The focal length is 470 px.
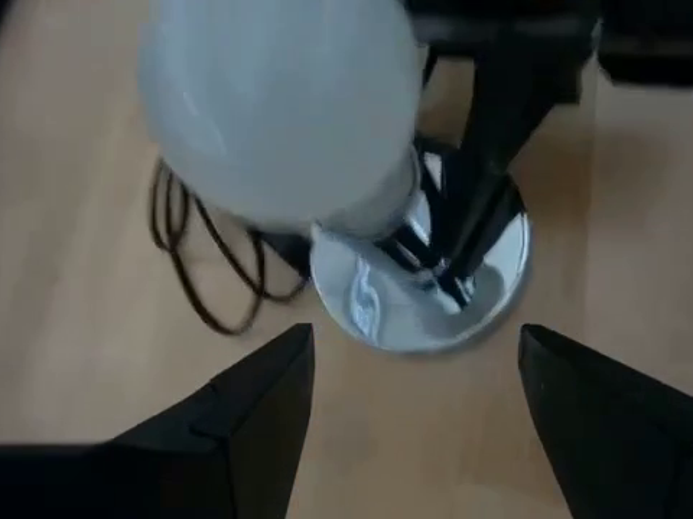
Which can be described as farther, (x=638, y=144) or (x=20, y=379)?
(x=20, y=379)

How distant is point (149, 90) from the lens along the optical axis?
93 millimetres

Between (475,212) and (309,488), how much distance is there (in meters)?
0.136

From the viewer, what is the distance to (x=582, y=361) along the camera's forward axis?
0.265ft

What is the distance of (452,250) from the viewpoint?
0.157m

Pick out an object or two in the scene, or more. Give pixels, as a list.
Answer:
- black cord (202, 274)

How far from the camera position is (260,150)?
0.087 m

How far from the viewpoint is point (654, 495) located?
2.33 inches

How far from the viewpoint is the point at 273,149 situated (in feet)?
0.283

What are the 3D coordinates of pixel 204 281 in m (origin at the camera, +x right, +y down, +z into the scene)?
(-0.076, 0.012, 0.256)

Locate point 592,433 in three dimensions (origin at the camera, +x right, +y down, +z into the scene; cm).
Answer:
(4.0, 2.8, 7.3)

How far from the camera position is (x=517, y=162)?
203 millimetres

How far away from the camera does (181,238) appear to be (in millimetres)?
271

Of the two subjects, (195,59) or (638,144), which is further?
(638,144)

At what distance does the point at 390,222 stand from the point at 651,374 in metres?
0.116

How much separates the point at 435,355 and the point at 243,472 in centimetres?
13.8

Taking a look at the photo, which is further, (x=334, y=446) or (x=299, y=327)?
(x=334, y=446)
